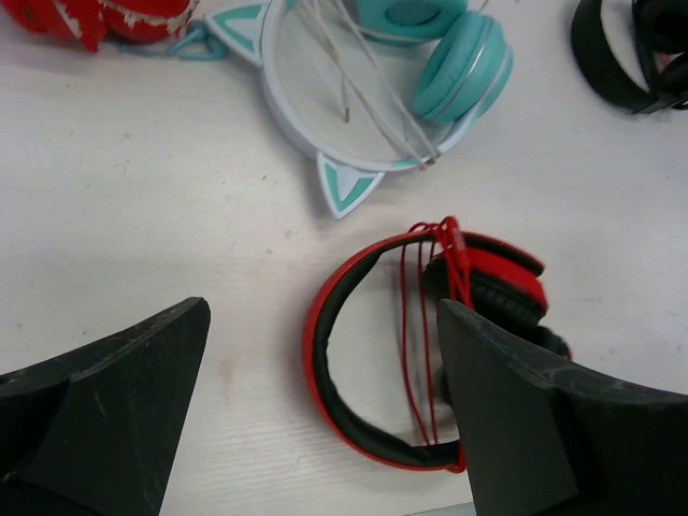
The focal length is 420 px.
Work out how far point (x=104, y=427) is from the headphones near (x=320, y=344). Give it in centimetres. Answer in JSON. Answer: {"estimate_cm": 17.9}
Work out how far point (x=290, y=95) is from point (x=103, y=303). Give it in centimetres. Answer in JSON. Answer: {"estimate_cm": 20.4}
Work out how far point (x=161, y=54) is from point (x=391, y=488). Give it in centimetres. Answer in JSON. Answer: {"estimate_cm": 35.2}
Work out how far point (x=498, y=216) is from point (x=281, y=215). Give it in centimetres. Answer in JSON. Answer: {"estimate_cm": 20.2}
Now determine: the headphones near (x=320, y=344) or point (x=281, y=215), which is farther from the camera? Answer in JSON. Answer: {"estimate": "point (x=281, y=215)"}
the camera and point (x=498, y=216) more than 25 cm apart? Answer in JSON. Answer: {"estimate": true}
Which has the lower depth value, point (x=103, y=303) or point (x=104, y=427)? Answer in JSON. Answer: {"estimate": "point (x=104, y=427)"}
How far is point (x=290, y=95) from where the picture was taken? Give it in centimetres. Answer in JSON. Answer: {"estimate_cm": 33.1}
